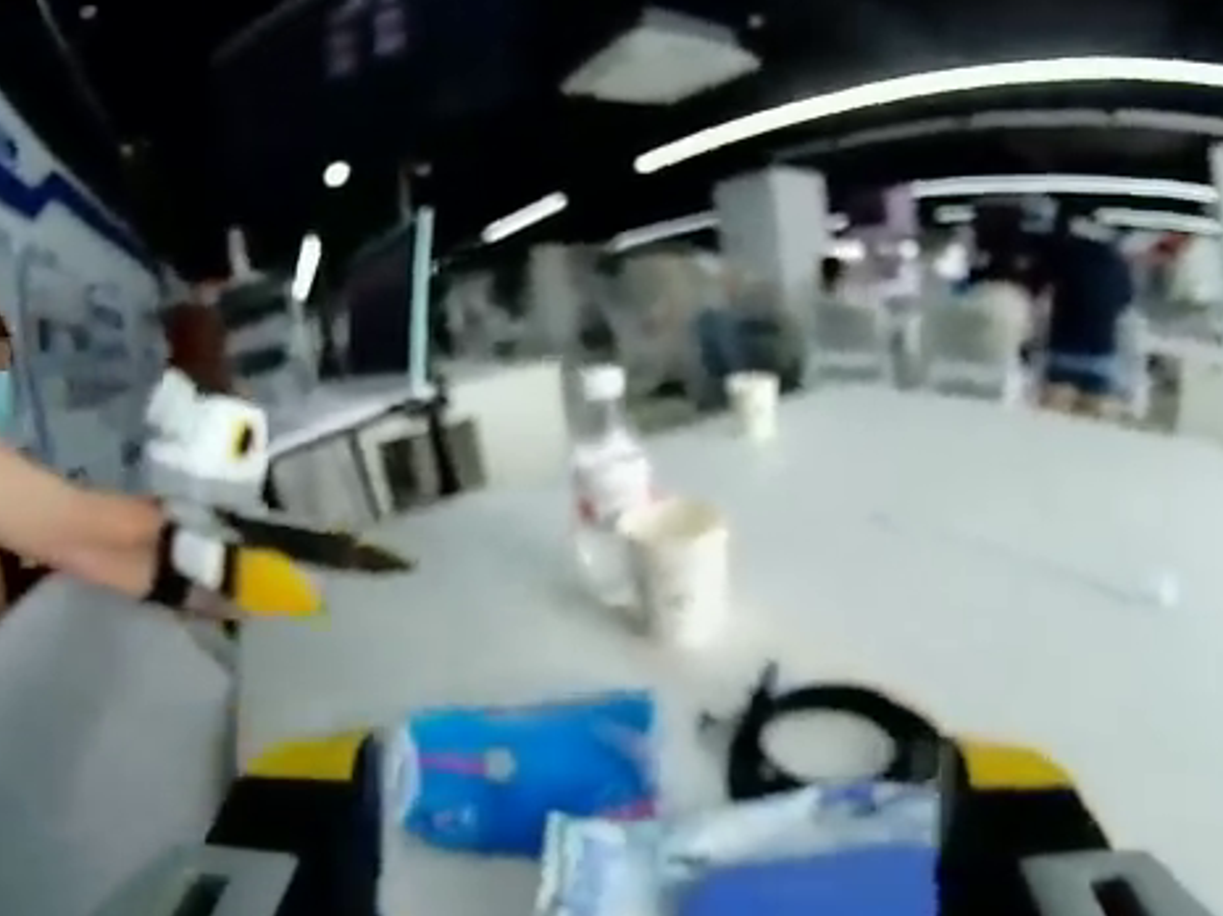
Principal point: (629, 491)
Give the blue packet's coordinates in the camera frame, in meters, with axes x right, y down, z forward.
(-0.089, 0.141, 0.247)
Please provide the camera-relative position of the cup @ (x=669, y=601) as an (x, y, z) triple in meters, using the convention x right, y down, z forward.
(0.010, 0.069, 0.357)
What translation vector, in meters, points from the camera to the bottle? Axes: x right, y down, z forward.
(-0.029, -0.025, 0.387)
